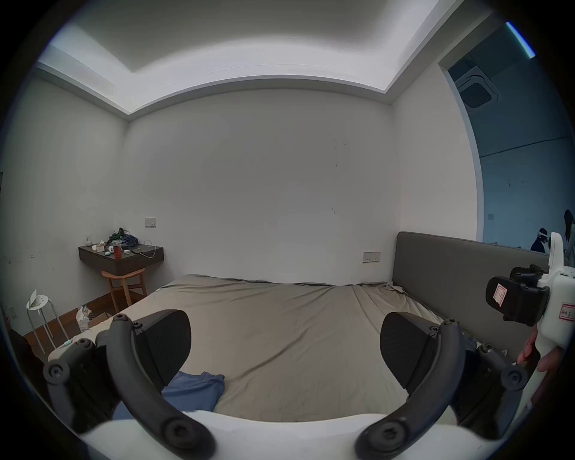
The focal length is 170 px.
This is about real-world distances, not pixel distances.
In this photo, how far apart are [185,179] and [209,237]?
595mm

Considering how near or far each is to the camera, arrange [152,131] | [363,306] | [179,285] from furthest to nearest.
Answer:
[152,131] → [179,285] → [363,306]

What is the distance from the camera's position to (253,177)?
1.37 meters

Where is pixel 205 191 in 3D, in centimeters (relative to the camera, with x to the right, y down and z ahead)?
(-72.6, -34.4, 137.7)

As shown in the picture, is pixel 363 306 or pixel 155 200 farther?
pixel 155 200

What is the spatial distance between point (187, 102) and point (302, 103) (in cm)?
126.8

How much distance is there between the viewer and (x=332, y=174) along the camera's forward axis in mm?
1364

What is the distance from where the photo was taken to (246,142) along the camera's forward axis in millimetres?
1345

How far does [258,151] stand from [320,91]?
907mm

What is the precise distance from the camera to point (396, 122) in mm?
1303

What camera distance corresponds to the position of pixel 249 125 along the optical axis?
1.33 meters

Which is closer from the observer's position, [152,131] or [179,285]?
[179,285]

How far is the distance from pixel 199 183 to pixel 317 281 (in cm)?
137.4

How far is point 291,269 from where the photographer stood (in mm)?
1426

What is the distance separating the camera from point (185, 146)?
1341mm

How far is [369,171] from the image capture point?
4.454ft

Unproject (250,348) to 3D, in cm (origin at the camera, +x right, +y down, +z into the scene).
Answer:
(-16.0, 51.3, 61.6)

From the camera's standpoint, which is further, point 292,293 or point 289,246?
point 289,246

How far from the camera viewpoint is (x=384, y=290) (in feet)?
4.15

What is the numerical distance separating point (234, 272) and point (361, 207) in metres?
1.25

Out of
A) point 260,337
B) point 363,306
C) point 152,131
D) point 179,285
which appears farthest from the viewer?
point 152,131

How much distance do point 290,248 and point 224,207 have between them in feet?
2.17

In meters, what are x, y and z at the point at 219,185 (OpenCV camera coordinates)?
(-0.591, -0.395, 1.373)
